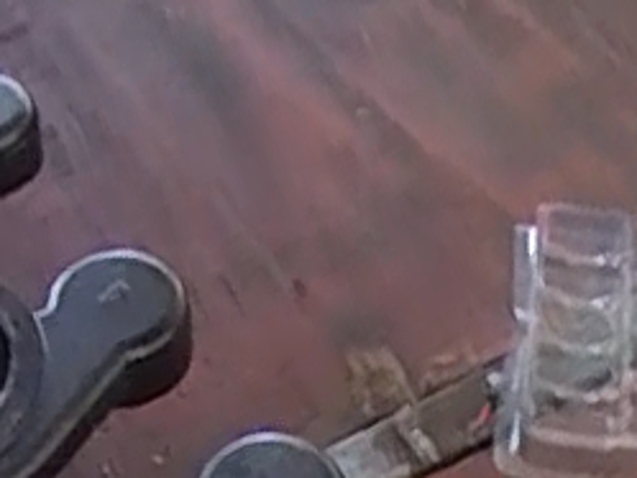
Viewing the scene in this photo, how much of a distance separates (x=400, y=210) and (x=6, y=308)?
0.369 metres

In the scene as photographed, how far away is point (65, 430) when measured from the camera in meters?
0.531

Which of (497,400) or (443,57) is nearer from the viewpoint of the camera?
(497,400)

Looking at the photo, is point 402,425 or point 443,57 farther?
point 443,57

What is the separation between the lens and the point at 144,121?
113.6cm

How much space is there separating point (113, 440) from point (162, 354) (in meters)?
0.180

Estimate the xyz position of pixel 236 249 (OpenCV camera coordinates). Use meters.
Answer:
(-0.047, 0.006, 0.837)

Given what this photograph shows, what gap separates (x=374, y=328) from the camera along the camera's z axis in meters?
0.862

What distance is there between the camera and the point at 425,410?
75.7 centimetres

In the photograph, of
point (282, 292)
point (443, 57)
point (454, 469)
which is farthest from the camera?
point (443, 57)

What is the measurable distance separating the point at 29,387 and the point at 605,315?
362 mm

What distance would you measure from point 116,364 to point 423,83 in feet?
1.628

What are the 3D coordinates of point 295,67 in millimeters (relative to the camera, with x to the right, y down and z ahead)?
(-17, -126, 1071)

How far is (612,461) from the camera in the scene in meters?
0.733

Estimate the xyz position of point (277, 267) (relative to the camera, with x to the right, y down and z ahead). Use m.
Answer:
(-0.024, 0.016, 0.845)

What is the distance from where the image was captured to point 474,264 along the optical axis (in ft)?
2.866

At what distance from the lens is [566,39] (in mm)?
1068

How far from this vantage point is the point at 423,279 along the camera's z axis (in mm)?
866

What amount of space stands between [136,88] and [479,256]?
351mm

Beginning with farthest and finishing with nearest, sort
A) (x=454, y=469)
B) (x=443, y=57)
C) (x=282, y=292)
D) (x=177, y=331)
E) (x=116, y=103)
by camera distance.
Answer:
(x=116, y=103) → (x=443, y=57) → (x=282, y=292) → (x=454, y=469) → (x=177, y=331)

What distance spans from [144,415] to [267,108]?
0.398 meters

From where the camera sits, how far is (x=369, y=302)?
2.819 feet
